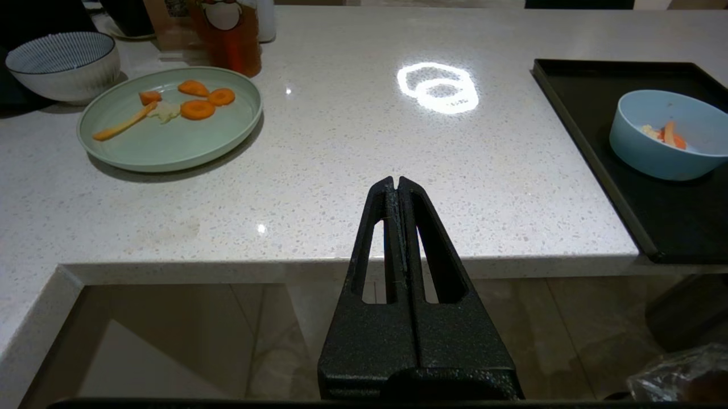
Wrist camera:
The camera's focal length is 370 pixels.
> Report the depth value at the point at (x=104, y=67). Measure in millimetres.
That's 454 millimetres.
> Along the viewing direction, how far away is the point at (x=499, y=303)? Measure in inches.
Estimated at 50.8 inches.
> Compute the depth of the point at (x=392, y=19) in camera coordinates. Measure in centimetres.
71.1 centimetres from the camera.
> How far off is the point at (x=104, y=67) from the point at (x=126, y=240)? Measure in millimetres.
Roughly 255 millimetres.
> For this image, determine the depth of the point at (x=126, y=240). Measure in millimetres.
342 millimetres.
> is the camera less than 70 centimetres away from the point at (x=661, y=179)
Yep.
